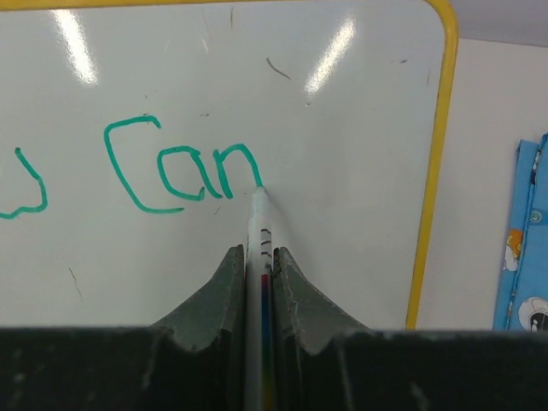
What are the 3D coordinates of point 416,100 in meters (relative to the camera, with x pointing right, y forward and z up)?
(0.064, 0.183, 0.047)

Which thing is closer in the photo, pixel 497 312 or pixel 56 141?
pixel 56 141

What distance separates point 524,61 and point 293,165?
0.46m

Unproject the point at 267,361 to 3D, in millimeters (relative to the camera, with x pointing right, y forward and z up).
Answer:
(-2, 100, -39)

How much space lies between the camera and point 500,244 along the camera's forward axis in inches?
15.01

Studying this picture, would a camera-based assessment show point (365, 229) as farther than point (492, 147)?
No

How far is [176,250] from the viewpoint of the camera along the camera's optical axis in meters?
0.21

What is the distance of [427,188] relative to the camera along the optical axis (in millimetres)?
200

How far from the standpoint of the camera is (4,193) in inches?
7.49

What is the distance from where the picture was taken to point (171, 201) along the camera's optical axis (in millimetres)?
196

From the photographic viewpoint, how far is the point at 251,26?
0.17 meters

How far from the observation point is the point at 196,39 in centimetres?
16.8

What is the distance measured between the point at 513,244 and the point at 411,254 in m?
0.22

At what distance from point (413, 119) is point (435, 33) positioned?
0.121ft

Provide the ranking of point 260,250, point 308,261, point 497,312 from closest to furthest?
point 260,250 < point 308,261 < point 497,312

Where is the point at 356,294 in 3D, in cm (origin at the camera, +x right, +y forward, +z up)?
(4.6, 22.4, -4.9)

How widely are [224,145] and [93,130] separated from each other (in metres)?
0.06

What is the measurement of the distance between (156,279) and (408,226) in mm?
136

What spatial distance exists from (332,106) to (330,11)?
39 millimetres

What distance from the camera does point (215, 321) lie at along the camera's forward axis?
0.263 ft

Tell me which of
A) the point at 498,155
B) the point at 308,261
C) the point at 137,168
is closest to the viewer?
the point at 137,168

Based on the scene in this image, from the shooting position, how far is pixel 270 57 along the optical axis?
17.2 centimetres

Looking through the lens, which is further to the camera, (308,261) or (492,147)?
(492,147)
